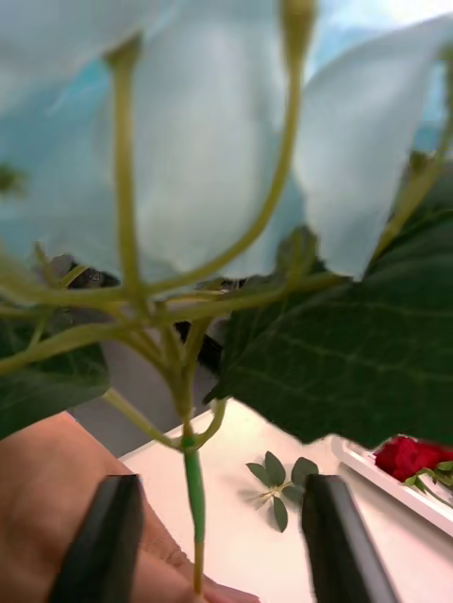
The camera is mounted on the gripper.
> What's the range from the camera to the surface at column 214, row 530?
Around 44.0 centimetres.
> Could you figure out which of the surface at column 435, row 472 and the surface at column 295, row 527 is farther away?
The surface at column 435, row 472.
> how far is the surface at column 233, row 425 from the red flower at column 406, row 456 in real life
Around 27.4 centimetres.
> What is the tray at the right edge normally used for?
Holding or carrying items
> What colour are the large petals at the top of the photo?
Pale blue
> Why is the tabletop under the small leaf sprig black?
The tabletop isn't black; it's a pale, whitish colour.
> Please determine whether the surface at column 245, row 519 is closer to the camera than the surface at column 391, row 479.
Yes.
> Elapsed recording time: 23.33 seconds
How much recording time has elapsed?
23.33 seconds
